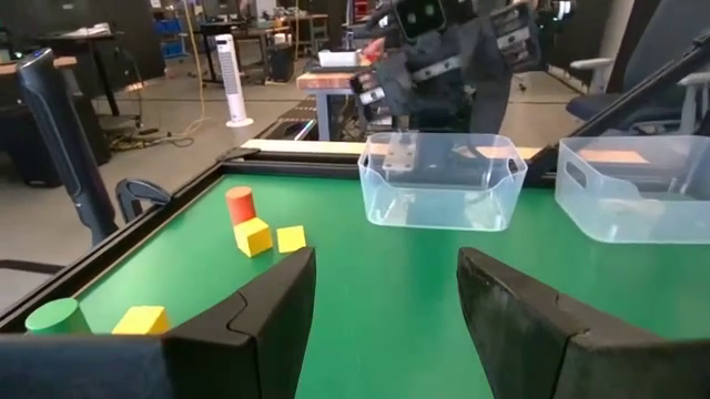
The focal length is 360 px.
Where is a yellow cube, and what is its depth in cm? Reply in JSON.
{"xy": [252, 233], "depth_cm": 39.8}
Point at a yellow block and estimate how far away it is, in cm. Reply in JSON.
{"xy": [144, 321], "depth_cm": 28.6}
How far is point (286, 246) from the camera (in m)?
0.41
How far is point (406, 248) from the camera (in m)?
0.41
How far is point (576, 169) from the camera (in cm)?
42.6
